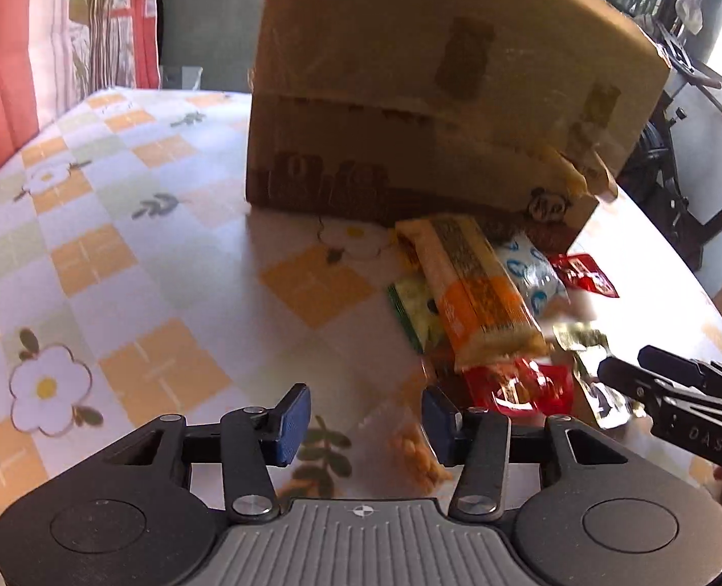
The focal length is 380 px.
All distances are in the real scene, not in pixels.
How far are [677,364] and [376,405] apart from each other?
0.22m

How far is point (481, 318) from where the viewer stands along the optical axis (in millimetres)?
188

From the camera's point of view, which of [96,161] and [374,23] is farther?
[96,161]

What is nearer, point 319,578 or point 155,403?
point 319,578

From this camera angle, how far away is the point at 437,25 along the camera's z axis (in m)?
0.18

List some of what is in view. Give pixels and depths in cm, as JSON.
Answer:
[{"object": "orange bar", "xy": [466, 295], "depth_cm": 19.9}, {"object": "flowered tablecloth", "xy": [92, 265], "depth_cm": 20.7}, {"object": "red bag", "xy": [519, 387], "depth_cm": 19.7}, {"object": "taped cardboard box", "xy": [423, 87], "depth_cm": 20.6}]

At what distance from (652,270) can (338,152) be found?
406mm

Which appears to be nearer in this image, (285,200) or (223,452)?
(223,452)

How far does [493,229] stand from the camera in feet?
0.98

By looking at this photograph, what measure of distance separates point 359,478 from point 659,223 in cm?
156.7

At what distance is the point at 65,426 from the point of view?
13.8cm

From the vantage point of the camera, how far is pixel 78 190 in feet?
0.83

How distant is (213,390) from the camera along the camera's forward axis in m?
0.18

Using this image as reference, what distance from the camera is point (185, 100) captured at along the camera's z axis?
0.40 m

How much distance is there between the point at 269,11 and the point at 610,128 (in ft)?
0.82

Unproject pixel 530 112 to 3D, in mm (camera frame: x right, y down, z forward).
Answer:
(112, -122, 216)

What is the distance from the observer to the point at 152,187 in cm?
27.2

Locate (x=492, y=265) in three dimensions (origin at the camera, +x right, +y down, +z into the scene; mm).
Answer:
(76, -17, 213)
